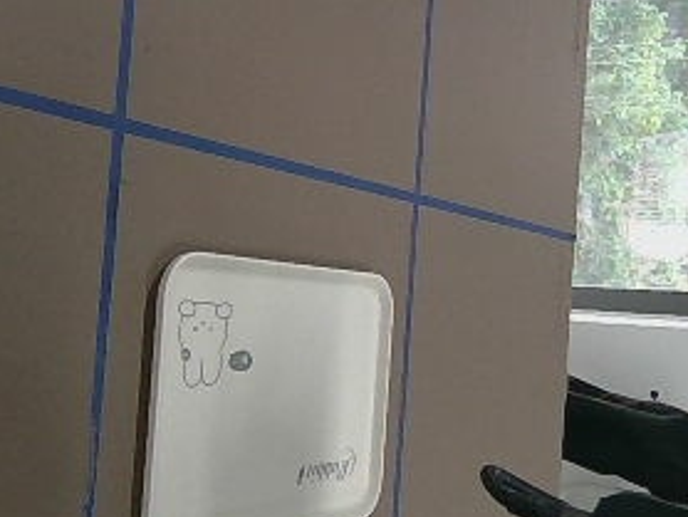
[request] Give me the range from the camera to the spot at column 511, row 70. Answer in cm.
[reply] The camera is 126.5 cm from the spot at column 511, row 70.
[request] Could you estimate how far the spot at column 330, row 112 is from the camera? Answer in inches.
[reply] Its depth is about 38.7 in.
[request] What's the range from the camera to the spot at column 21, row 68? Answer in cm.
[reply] About 70.9 cm.
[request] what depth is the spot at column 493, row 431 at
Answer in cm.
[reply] 125.8 cm.
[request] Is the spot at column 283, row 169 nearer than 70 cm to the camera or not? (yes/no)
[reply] No.
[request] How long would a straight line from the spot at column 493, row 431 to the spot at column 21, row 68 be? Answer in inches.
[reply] 28.6 in or so.
